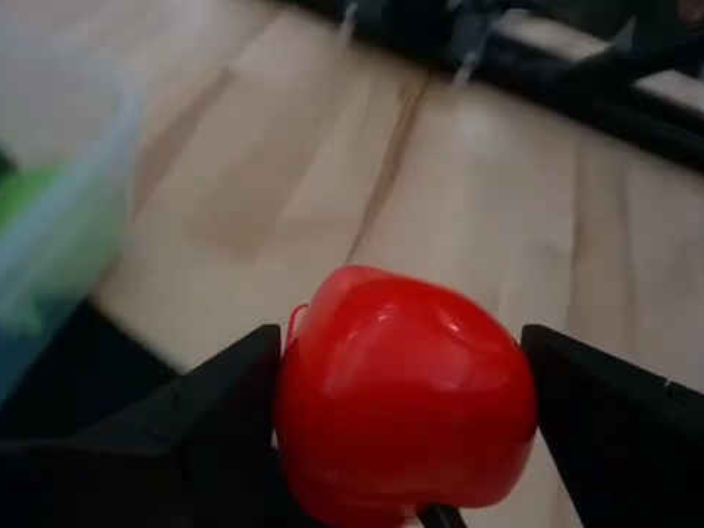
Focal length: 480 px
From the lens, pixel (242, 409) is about 3.1in away.
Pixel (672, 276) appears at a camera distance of 12.9in.
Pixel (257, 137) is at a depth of 12.7in.
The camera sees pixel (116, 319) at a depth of 8.8in.
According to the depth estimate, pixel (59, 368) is 8.0in from the camera.
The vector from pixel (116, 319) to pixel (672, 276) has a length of 13.9in.
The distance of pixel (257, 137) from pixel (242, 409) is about 10.6in.
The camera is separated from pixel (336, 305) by 3.9in.
